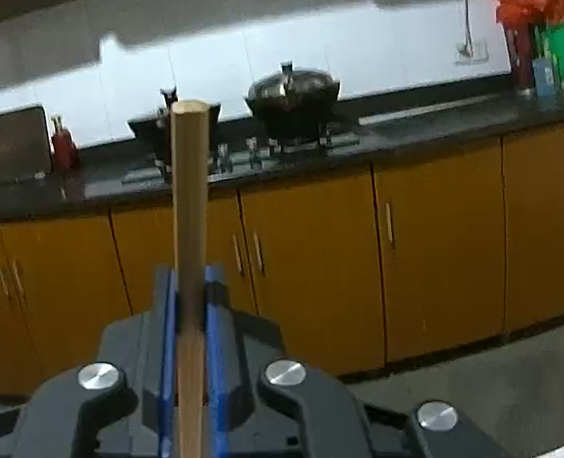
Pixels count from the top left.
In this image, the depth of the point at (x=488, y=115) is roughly 4.8 feet.
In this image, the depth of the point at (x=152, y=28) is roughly 5.6 feet.
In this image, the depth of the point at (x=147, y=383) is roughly 0.3 feet.
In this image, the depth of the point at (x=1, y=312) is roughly 4.7 feet.
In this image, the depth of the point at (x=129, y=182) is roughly 4.7 feet.
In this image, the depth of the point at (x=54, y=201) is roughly 4.4 feet.
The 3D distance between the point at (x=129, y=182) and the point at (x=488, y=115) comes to 3.8 feet.
